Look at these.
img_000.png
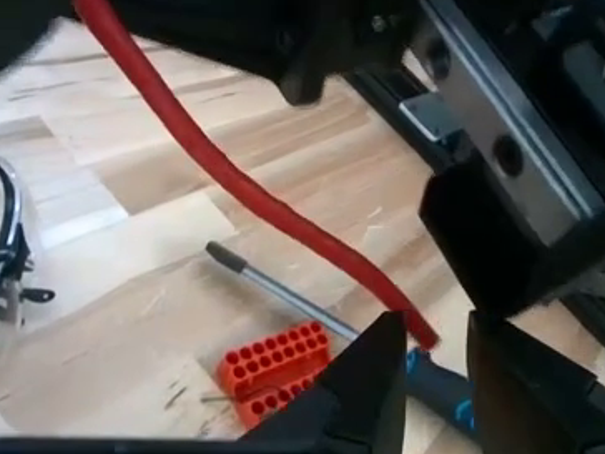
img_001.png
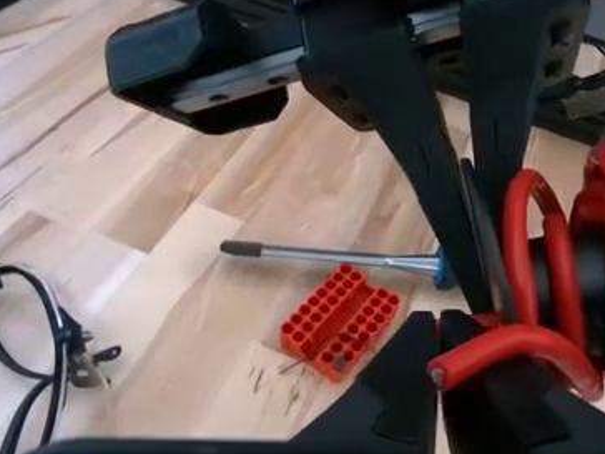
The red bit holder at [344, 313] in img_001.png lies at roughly 0.327 metres from the camera.
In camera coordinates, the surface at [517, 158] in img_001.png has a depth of 0.129 metres.
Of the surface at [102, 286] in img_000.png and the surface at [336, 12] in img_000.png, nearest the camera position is the surface at [336, 12] in img_000.png.
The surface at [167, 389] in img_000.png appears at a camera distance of 0.278 metres.
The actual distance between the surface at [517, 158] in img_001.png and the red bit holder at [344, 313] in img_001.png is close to 0.212 metres.
